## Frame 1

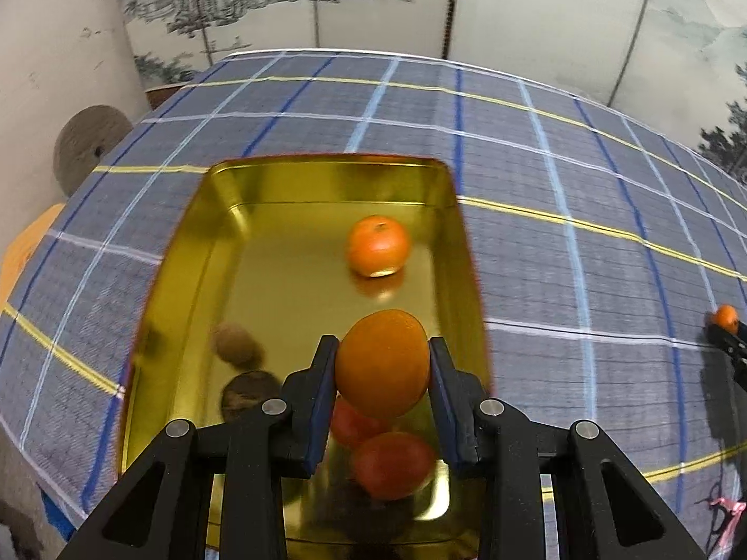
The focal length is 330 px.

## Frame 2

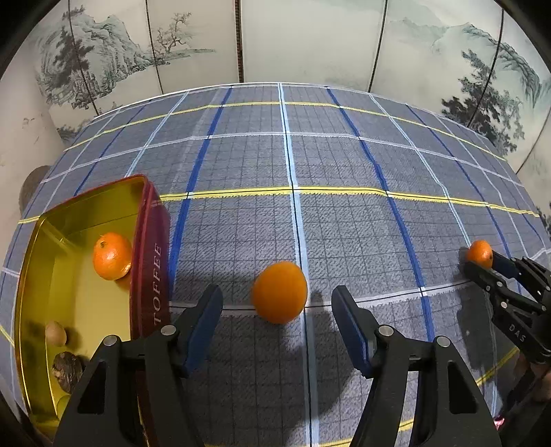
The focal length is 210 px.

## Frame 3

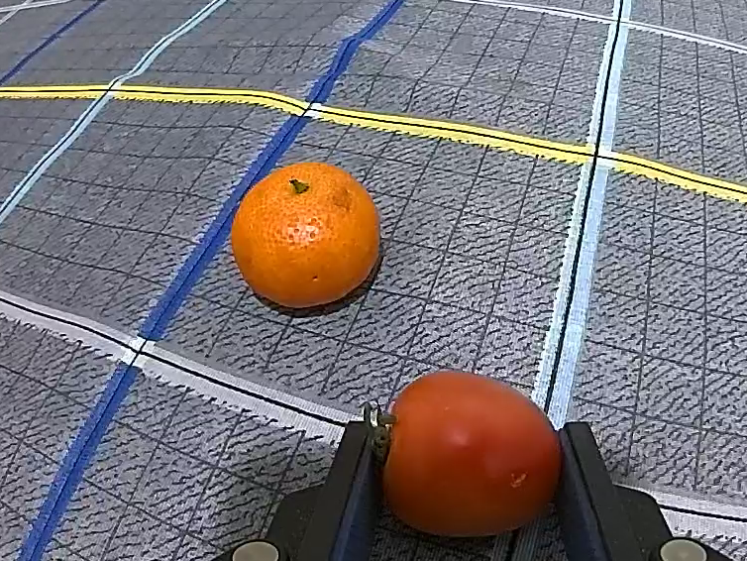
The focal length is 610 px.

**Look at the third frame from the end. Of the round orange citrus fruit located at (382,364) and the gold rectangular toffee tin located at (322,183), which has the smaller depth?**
The round orange citrus fruit, it seems.

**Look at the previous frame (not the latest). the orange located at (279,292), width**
3.6 cm

